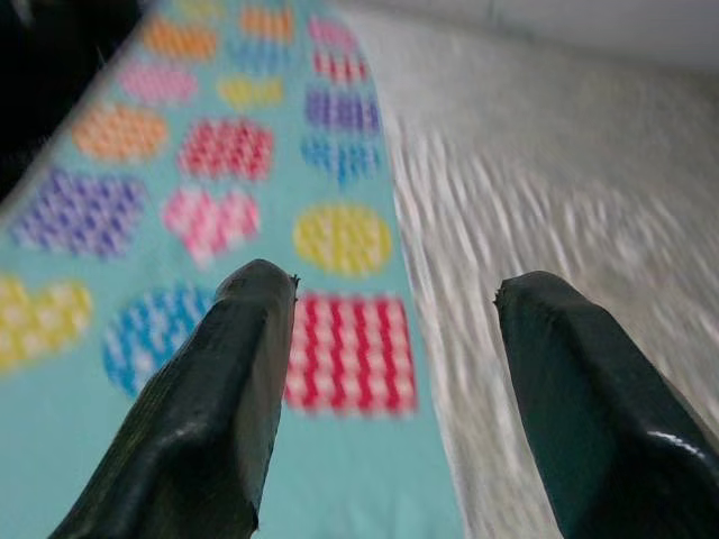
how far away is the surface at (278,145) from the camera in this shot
720 mm
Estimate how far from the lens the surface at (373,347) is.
493 mm
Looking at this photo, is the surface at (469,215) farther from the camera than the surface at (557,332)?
yes
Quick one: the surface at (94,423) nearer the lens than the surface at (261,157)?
yes
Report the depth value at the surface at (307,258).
565 mm
